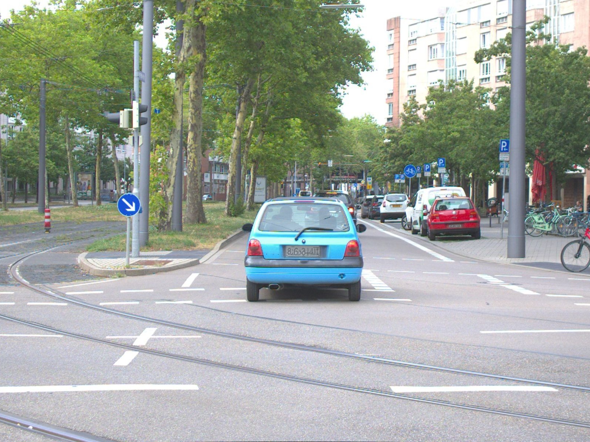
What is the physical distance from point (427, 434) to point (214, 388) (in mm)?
2383

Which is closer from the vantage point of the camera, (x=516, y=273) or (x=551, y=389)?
(x=551, y=389)

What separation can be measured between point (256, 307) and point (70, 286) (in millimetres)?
4841

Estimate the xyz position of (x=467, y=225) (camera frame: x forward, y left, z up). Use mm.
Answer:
(41525, -5669, -151)

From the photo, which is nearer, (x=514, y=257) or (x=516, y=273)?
(x=516, y=273)

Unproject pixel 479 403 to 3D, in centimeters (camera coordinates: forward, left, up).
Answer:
(955, -139, -137)

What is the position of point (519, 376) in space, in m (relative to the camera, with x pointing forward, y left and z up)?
(10.98, -1.95, -1.35)

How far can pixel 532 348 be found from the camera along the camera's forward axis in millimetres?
12629

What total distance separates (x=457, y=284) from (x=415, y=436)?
557 inches

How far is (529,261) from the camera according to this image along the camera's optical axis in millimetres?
30695

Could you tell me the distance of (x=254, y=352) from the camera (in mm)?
12511

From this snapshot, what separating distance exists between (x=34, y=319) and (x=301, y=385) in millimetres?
5736

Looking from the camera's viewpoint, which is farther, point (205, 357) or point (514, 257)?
point (514, 257)

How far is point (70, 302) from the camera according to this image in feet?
58.6

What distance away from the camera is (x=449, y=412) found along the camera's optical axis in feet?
30.6

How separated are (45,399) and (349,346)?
4.23 metres

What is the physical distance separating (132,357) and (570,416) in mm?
4404

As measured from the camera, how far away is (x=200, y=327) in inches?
577

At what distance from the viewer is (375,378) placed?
10.9m

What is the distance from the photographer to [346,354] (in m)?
12.5

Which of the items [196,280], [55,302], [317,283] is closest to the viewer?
[317,283]

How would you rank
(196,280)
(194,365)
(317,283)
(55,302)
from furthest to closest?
(196,280) > (55,302) > (317,283) > (194,365)

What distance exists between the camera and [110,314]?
16.2 m
